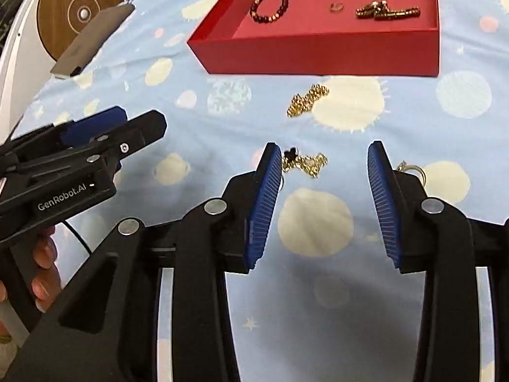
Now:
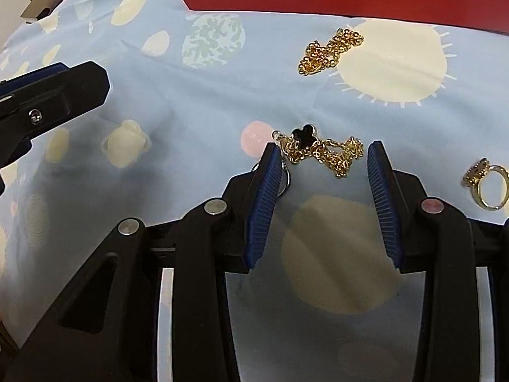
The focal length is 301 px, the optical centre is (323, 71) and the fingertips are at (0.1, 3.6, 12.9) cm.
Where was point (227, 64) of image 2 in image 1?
[240, 113]
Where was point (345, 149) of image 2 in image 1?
[315, 161]
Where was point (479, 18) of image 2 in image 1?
[408, 69]
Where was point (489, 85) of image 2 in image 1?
[413, 114]
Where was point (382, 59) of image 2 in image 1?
[340, 103]
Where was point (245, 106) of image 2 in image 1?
[253, 139]
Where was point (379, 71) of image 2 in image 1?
[338, 111]
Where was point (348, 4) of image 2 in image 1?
[319, 66]
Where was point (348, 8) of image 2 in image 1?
[320, 69]
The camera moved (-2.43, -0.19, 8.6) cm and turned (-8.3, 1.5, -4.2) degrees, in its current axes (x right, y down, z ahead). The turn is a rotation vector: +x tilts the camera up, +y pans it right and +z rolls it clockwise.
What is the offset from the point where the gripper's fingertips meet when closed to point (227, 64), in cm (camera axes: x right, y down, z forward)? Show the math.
Match in image 1: (240, 113)
Lens distortion: small
Corrected for the turn = (240, 113) rotated by (8.3, -1.5, 4.2) degrees = (231, 63)
Shift in x = 231 - 227 = 4 px, too small to triangulate
Depth by eye: about 17.9 cm
Right of the camera: about -5.9 cm
Down from the camera: about -0.4 cm
Offset = (right, down, depth) - fingertips = (-5.9, -0.4, 17.9) - (0.1, 3.6, 12.9) = (-6.0, -4.0, 5.0) cm
Between the fingers? no
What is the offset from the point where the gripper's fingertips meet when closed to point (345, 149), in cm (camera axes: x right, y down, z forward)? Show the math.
Match in image 1: (315, 161)
Lens distortion: small
Corrected for the turn = (315, 161) rotated by (8.3, -1.5, 4.2) degrees = (303, 114)
Shift in x = 303 - 345 = -42 px
Pixels from centre = 303 - 323 = -20 px
Depth = (focal length * move right - pixels from centre * move ahead) / shift = (301 * (-2.43) - (-20) * 8.6) / (-42) = (-731.43 - (-172)) / (-42) = -559.43 / (-42) = 13.3 cm
Right of the camera: about 1.0 cm
Down from the camera: about 3.6 cm
Offset = (right, down, depth) - fingertips = (1.0, 3.6, 13.3) - (0.1, 3.6, 12.9) = (0.9, 0.0, 0.4) cm
Between the fingers? yes
